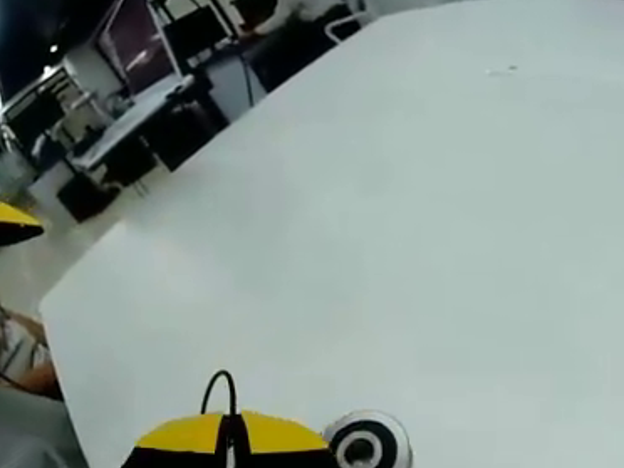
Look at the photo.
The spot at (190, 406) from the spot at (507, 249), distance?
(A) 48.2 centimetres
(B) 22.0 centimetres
(B) 22.0 centimetres
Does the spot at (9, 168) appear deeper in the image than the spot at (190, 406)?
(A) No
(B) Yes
(B) Yes
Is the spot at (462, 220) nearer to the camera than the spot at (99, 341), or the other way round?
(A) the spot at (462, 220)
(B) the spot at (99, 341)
(A) the spot at (462, 220)
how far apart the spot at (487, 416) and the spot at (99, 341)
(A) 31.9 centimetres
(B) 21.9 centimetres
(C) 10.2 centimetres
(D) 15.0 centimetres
(A) 31.9 centimetres
